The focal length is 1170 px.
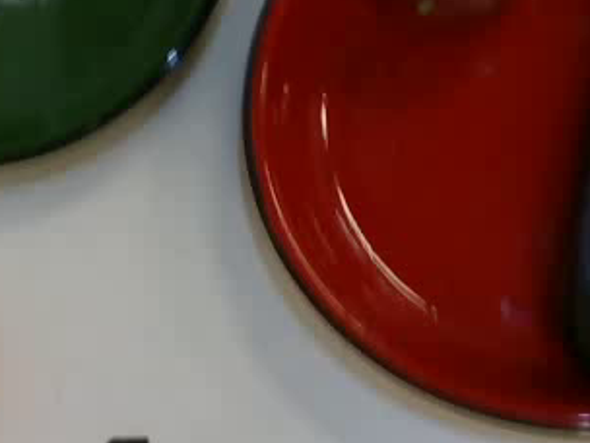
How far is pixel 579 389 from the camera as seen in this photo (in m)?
0.432

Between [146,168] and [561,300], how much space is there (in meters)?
0.176

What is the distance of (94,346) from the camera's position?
0.478m

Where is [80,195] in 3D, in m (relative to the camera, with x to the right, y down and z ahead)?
(-0.091, -0.011, 0.496)

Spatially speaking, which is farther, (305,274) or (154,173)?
(154,173)

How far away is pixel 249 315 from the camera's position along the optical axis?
18.58 inches

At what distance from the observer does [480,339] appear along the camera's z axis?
0.454 m

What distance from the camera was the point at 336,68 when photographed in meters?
0.488

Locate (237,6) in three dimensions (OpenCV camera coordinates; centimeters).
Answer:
(-2.5, -9.2, 50.8)

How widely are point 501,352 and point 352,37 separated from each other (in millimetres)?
142

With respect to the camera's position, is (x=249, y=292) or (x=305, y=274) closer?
(x=305, y=274)

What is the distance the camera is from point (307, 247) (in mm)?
446

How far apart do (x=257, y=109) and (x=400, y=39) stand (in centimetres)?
7.4

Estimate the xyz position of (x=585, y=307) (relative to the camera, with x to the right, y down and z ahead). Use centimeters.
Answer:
(10.2, 3.1, 42.6)

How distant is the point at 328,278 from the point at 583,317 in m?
0.091

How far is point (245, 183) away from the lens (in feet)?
1.598

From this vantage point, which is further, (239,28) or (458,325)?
(239,28)

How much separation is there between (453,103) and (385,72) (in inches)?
1.20

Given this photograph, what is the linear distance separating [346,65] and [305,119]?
0.030 meters

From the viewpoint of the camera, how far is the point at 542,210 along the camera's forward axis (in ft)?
1.526

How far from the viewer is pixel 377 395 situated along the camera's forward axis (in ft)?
1.498
